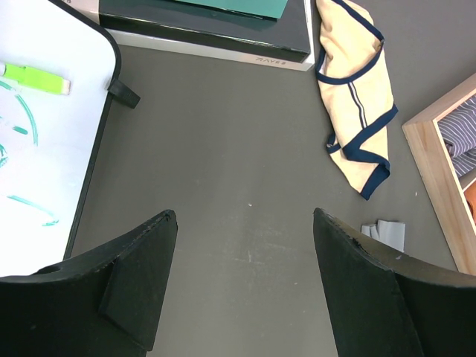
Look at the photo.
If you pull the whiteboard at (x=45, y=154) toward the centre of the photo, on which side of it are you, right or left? right
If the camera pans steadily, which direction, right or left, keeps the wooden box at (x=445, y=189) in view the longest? right
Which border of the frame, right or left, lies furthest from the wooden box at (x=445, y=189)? left
